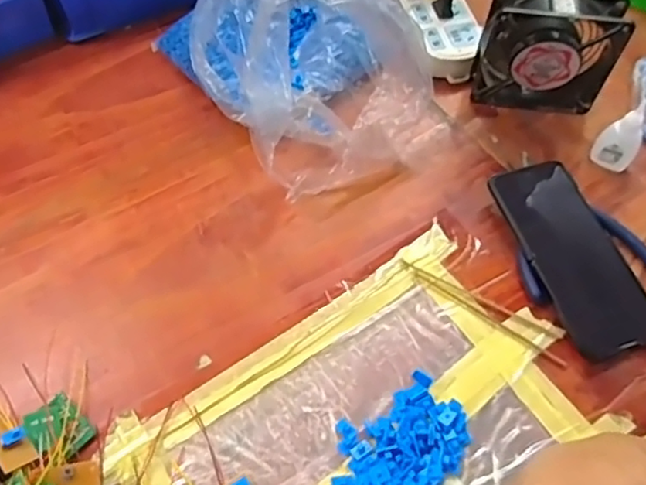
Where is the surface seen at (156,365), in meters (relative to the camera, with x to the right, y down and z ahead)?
(-0.135, 0.097, 0.486)

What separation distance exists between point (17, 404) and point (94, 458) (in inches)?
3.13

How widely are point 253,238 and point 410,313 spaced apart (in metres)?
0.152

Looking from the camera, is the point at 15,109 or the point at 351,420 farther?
the point at 15,109

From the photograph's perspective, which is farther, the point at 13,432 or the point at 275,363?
the point at 275,363

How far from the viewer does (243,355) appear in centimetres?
49.4

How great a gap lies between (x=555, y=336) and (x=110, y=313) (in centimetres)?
36.7

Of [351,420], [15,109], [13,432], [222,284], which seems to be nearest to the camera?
[13,432]

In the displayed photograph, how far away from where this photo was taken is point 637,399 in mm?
496

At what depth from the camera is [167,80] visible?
655mm

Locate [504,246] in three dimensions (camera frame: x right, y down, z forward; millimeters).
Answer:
(162, 1, 559)

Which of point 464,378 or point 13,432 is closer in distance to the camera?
point 13,432

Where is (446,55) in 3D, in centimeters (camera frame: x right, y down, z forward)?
(13.4, -20.6, 65.4)

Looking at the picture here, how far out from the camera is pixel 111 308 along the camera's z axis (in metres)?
0.506

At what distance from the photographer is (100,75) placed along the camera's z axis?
26.15 inches

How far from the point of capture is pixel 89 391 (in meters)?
0.470

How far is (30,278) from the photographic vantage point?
1.704 ft

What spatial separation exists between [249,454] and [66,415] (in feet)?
0.454

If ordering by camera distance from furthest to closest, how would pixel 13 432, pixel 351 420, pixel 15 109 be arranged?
pixel 15 109, pixel 351 420, pixel 13 432

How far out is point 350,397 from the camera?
48.1 cm

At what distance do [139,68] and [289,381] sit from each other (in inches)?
15.96

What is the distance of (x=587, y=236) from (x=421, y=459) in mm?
246

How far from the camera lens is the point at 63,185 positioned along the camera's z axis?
577 millimetres
